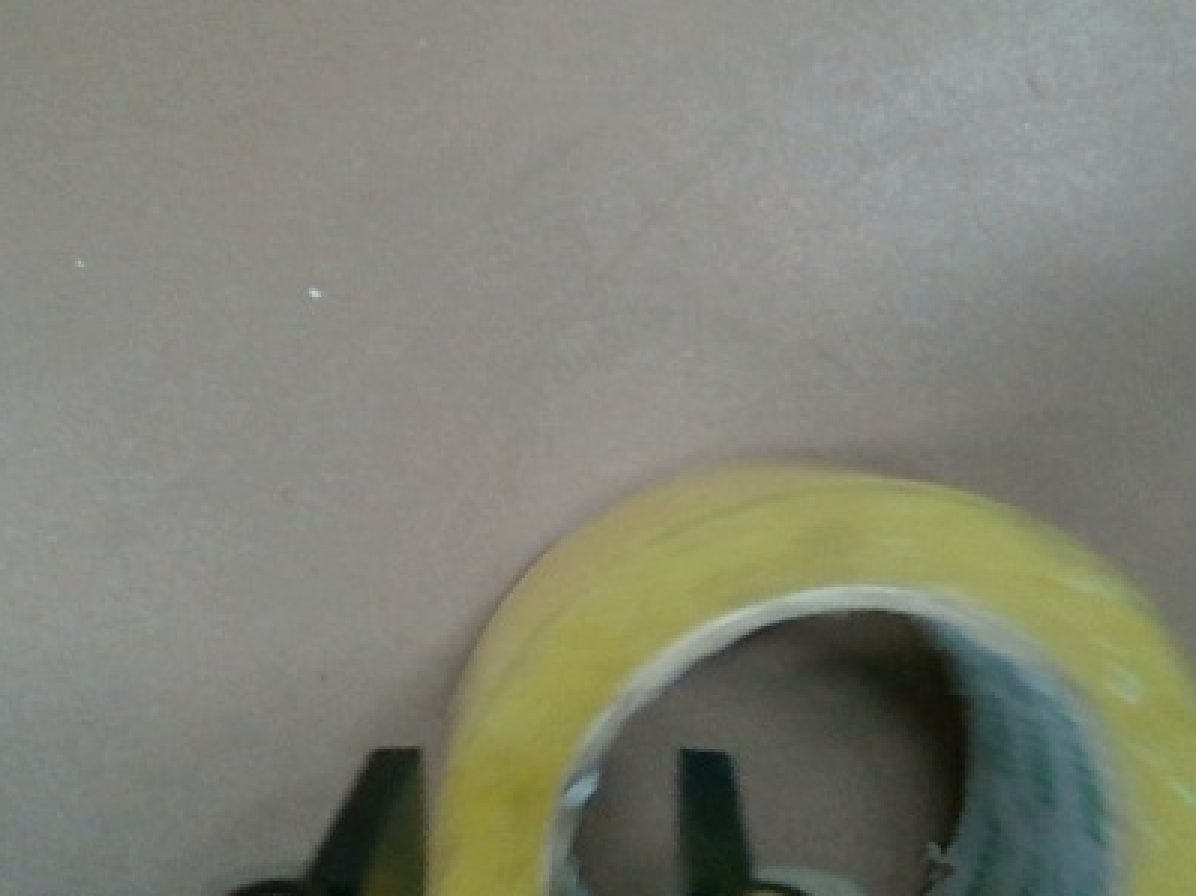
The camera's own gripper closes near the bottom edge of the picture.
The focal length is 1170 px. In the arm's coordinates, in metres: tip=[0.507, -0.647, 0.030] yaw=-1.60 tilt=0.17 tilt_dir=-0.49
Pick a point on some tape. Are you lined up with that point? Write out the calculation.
Tape: pixel (1092, 831)
Spot straight below the gripper: (544, 862)
Gap right in the image ≈ 0.080 m
Gap up in the image ≈ 0.000 m
Image right, in the arm's axes = (cos(yaw), sin(yaw)) = (cos(-1.60), sin(-1.60)) = (-0.029, -1.000)
Image up, in the arm's axes = (-sin(yaw), cos(yaw)) = (1.000, -0.029)
Move = gap right × image right + gap up × image up = 0.080 × (-0.029, -1.000) + 0.000 × (1.000, -0.029) = (-0.002, -0.080) m
Goal = tip + move = (0.507, -0.647) + (-0.002, -0.080) = (0.505, -0.727) m
Distance to move = √((-0.002)² + (-0.080)²) = 0.080 m
Lined up (within 0.02 m)? 0.080 ≥ 0.02, so no
